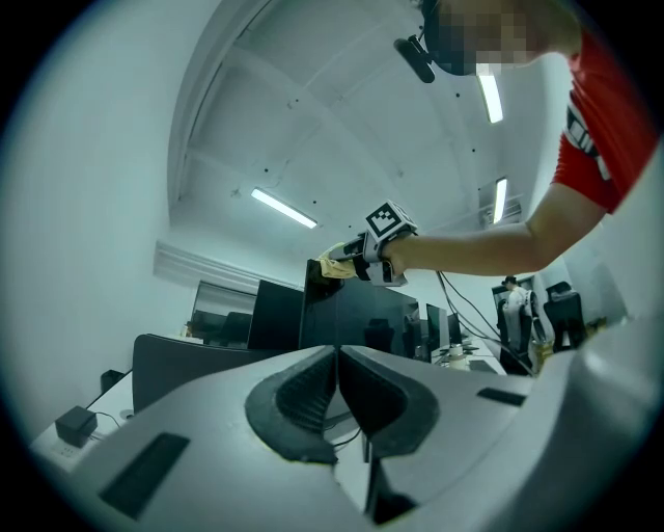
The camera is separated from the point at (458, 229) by 348.6 cm.
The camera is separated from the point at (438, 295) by 364.7 cm.
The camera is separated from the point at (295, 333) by 53.8 cm.
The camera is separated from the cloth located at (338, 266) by 36.7 cm.
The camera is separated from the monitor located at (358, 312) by 41.7 cm.
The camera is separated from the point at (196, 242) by 243.2 cm.
